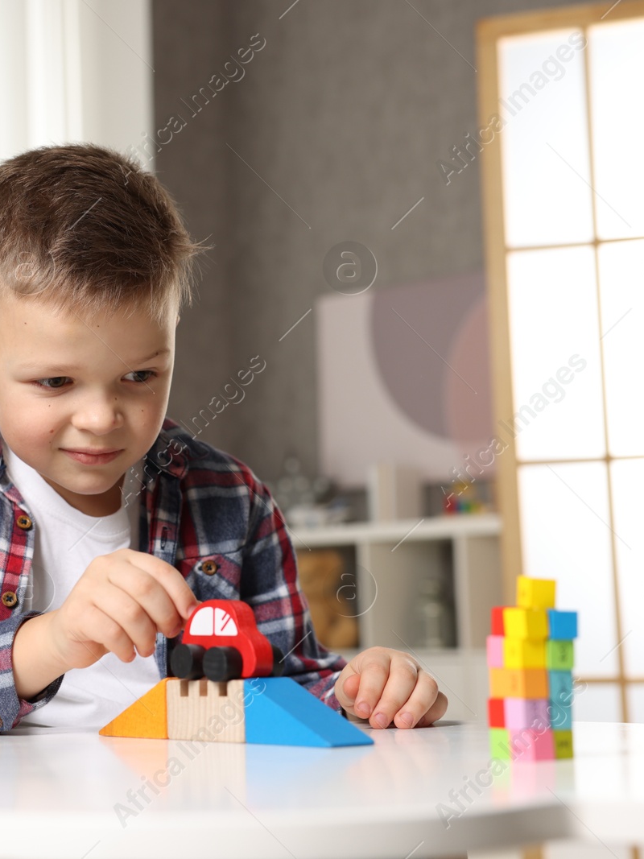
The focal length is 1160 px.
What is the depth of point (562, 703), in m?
0.64
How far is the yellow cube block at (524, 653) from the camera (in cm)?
64.3
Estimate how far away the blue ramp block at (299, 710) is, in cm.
70.9
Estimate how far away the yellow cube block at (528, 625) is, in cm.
64.0
